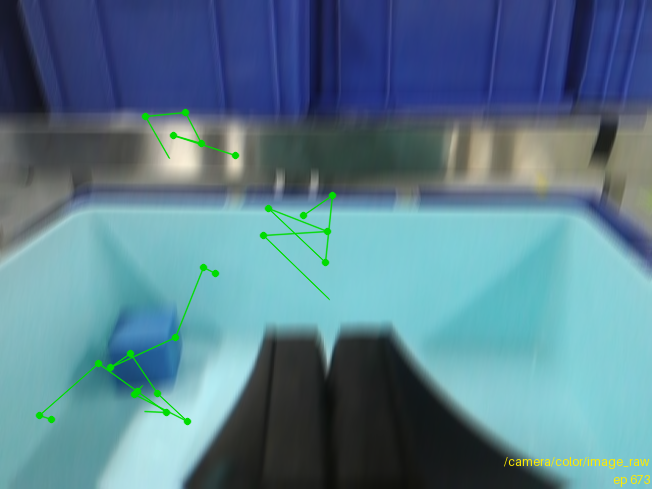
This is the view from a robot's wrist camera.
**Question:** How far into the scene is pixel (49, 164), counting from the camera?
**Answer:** 567 millimetres

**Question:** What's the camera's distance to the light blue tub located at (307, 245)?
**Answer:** 331 millimetres

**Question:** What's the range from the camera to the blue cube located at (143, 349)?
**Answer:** 302 millimetres

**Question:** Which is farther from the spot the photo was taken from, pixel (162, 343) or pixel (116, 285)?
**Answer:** Pixel (116, 285)

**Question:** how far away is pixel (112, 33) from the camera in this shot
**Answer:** 577 millimetres

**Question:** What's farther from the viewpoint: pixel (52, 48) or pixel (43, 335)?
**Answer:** Pixel (52, 48)

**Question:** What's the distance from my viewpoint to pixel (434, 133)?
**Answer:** 520 millimetres

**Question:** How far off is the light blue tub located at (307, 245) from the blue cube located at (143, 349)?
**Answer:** 119 millimetres

